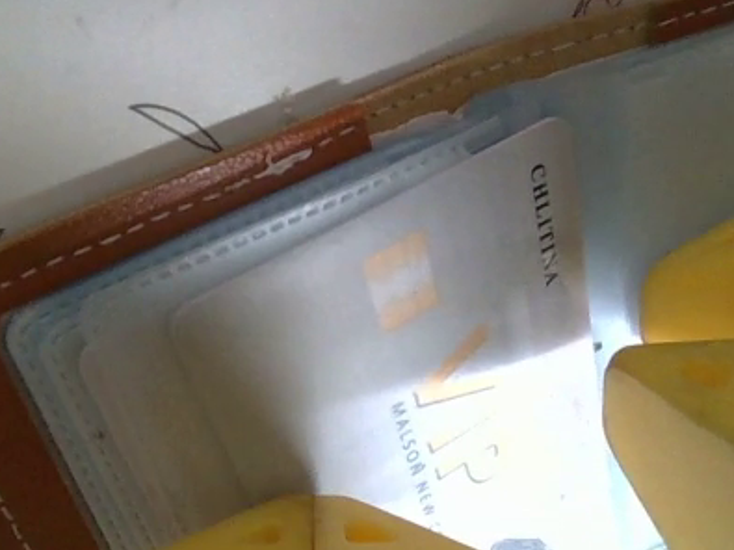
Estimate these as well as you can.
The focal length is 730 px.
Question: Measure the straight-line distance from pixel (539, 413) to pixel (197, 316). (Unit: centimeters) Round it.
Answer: 5 centimeters.

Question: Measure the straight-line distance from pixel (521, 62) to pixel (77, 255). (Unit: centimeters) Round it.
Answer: 6 centimeters.

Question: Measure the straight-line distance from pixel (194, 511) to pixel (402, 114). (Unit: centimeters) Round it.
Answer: 5 centimeters.

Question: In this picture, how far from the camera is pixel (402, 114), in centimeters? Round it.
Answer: 9 centimeters.

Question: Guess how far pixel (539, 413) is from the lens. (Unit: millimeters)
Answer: 105 millimeters.

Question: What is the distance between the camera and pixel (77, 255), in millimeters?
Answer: 71 millimeters.

